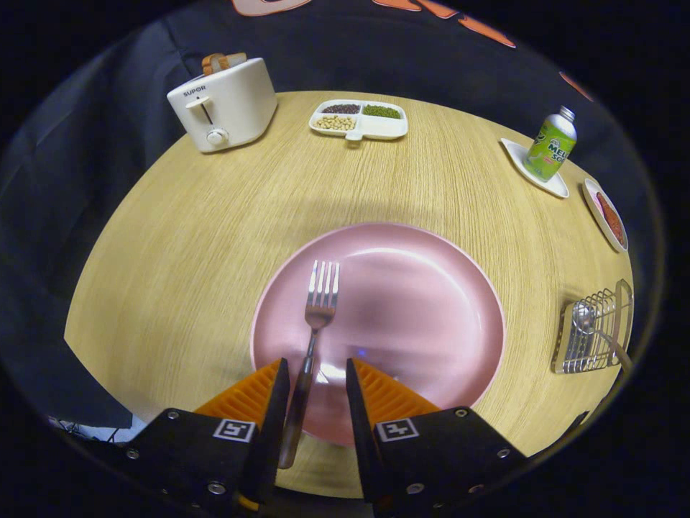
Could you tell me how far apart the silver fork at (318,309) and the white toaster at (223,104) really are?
0.316 m.
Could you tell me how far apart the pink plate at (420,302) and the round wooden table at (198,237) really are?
0.251 m.
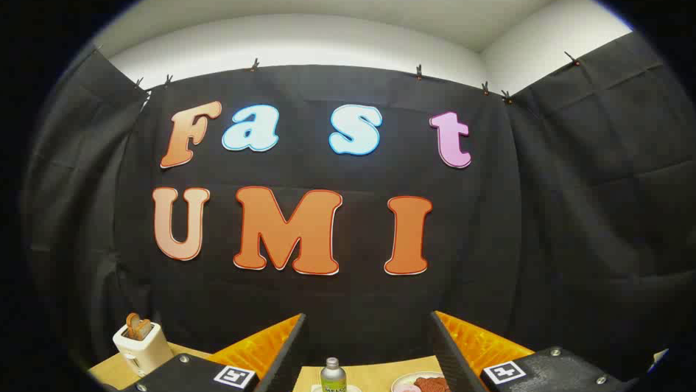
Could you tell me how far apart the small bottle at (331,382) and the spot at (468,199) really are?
0.802 m.
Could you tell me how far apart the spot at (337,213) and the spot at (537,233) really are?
0.762 m.
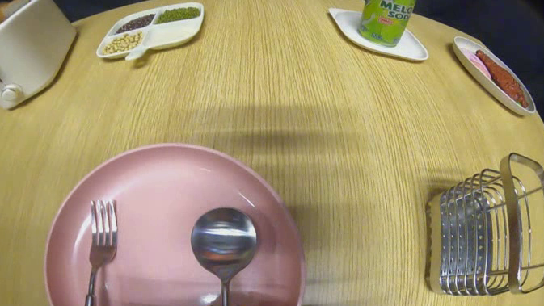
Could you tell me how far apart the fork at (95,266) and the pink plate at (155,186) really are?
0.092 m.
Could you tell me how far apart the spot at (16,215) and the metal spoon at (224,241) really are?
0.255 m.
